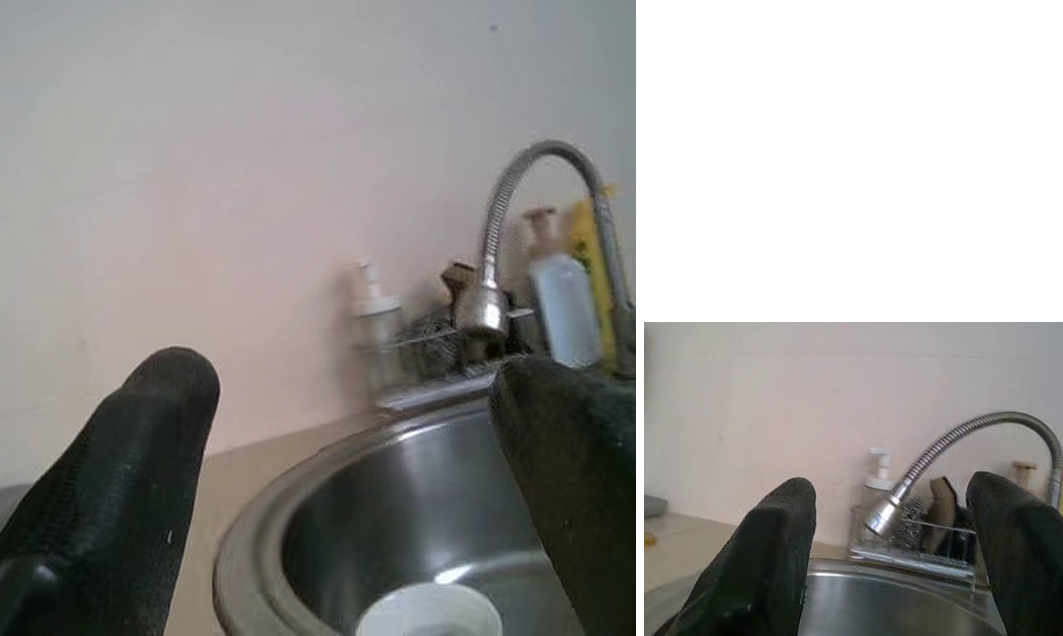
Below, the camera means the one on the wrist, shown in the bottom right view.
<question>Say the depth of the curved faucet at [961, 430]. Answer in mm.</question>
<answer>406 mm</answer>
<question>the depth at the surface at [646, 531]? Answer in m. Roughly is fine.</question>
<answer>0.63 m</answer>
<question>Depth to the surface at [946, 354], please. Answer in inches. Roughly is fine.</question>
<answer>23 in</answer>
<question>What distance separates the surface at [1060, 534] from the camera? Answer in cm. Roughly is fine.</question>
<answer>6 cm</answer>
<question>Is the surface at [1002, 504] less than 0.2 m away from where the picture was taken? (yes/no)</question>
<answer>Yes</answer>
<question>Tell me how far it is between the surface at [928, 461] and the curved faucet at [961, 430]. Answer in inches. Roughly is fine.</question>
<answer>2 in</answer>
